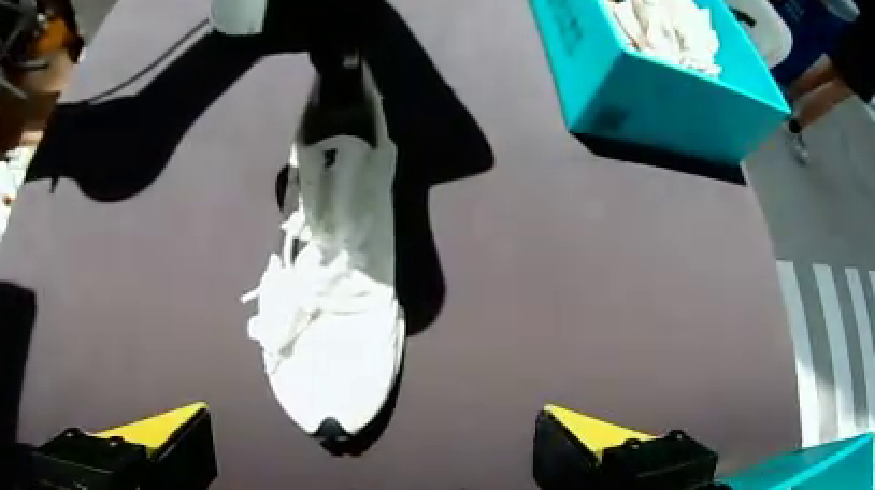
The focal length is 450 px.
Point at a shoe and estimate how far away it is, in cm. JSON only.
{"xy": [325, 327], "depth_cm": 31.6}
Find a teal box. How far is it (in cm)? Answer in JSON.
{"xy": [620, 95], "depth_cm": 42.4}
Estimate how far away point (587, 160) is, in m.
0.479
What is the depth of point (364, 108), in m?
0.329
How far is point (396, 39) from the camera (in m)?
0.533
